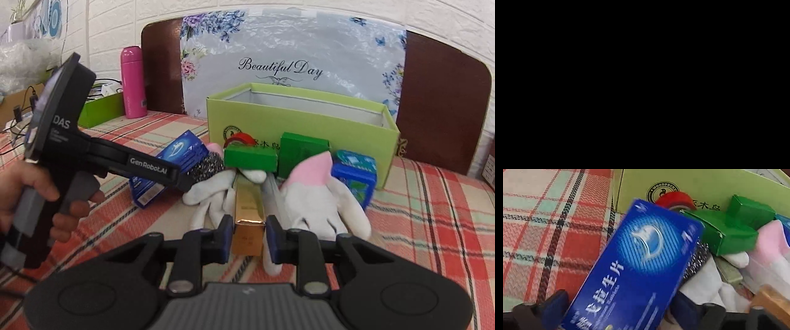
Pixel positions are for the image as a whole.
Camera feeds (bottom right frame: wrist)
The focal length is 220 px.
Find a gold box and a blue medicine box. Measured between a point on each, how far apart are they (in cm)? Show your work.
Gold box: pixel (785, 312), depth ≈ 12.2 cm
Blue medicine box: pixel (640, 271), depth ≈ 13.9 cm
Offset in the image plane ≈ 11.5 cm
Depth offset = 13.9 - 12.2 = 1.7 cm
Distance = sqrt(offset in the image plane^2 + depth offset^2) = sqrt(11.5^2 + 1.7^2) = 11.6 cm
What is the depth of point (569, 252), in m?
0.187
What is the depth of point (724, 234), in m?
0.160
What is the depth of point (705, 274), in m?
0.167
